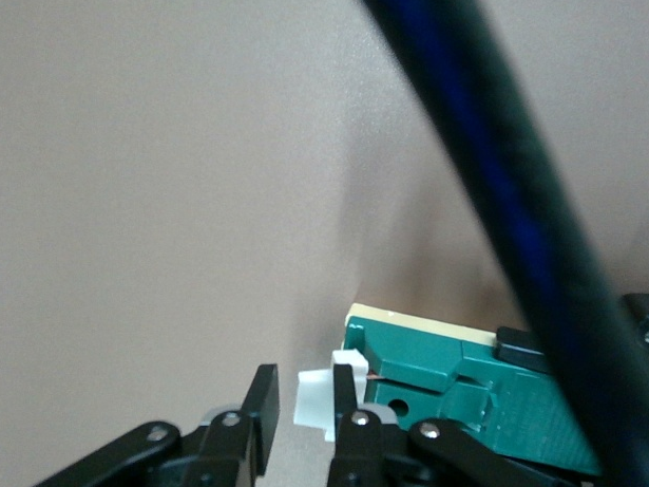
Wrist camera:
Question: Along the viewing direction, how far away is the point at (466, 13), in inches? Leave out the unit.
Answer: 6.4

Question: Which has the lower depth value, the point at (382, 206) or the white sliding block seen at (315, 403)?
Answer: white sliding block seen at (315, 403)

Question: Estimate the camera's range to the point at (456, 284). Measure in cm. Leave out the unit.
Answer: 19.0

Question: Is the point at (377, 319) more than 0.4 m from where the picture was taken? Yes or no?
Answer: No.

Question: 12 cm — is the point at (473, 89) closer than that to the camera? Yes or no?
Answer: No.

